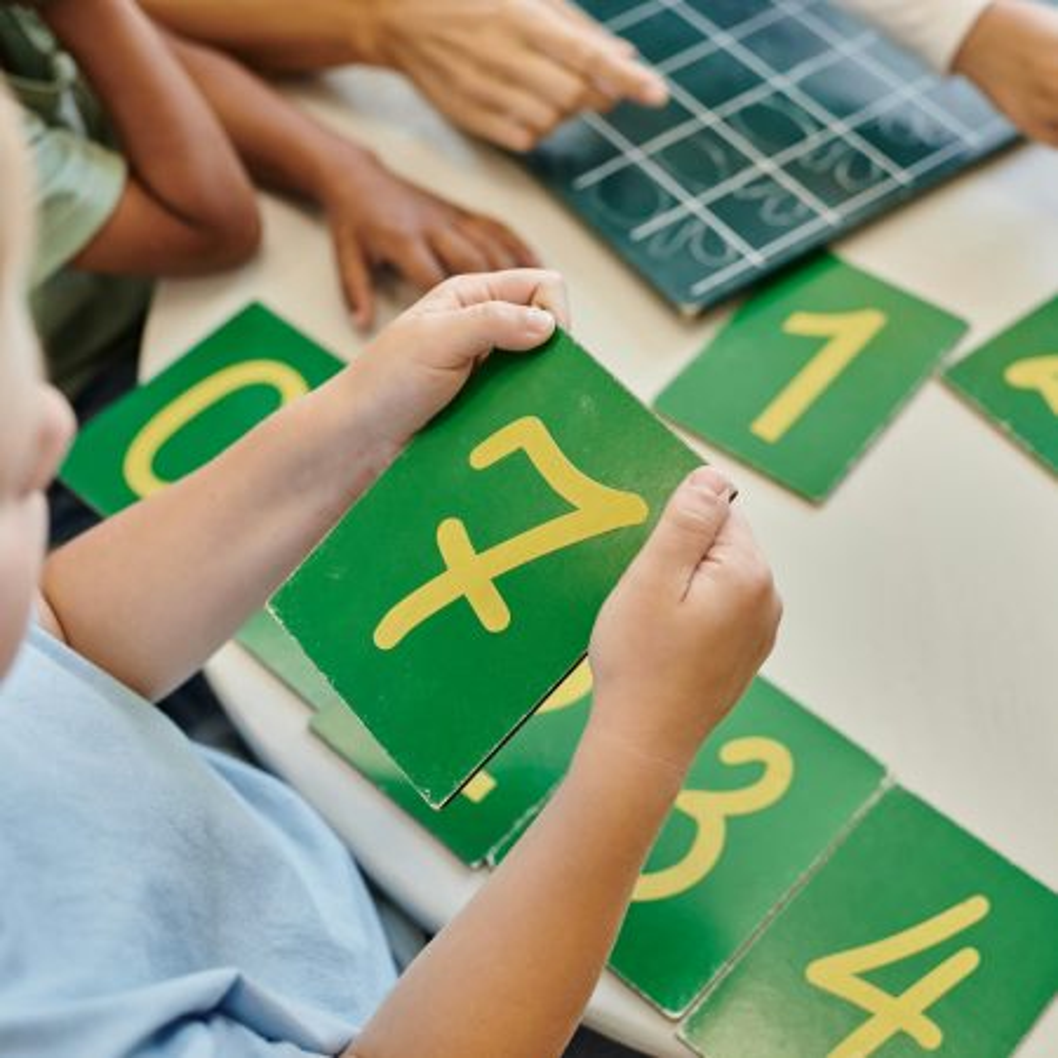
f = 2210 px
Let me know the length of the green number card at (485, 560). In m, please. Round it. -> 0.14 m
